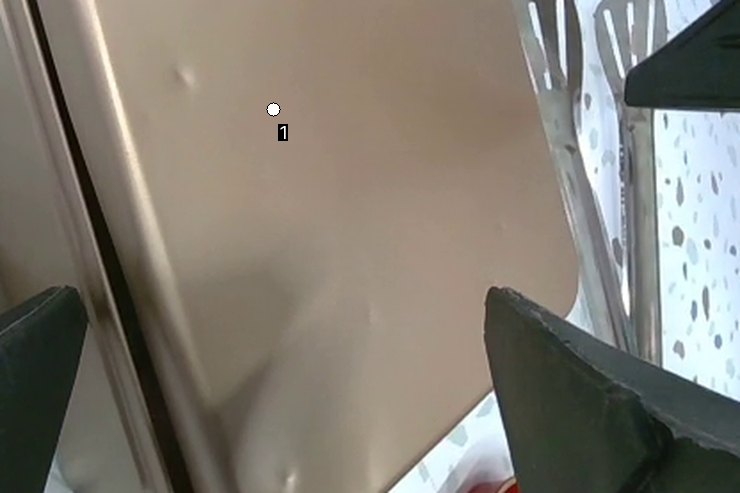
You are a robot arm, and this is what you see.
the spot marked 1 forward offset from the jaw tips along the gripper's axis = 0.043 metres
